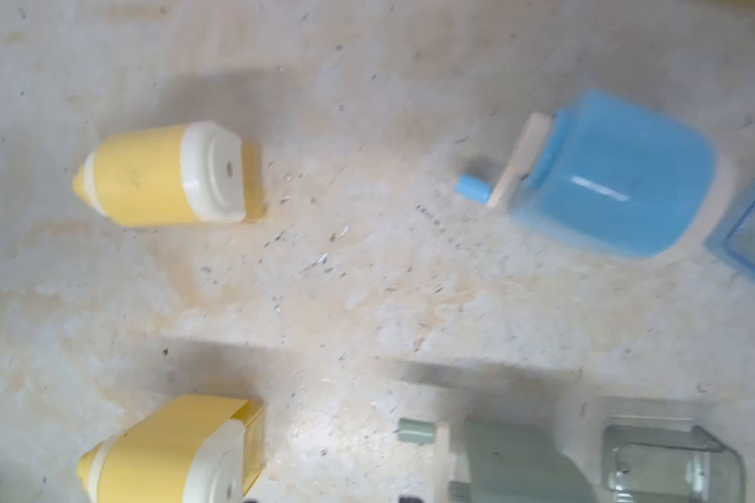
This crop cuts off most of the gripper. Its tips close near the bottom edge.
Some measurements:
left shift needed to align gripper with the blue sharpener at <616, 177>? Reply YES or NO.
NO

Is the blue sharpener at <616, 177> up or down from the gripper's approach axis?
up

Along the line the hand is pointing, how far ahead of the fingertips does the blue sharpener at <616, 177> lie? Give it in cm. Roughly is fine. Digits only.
12

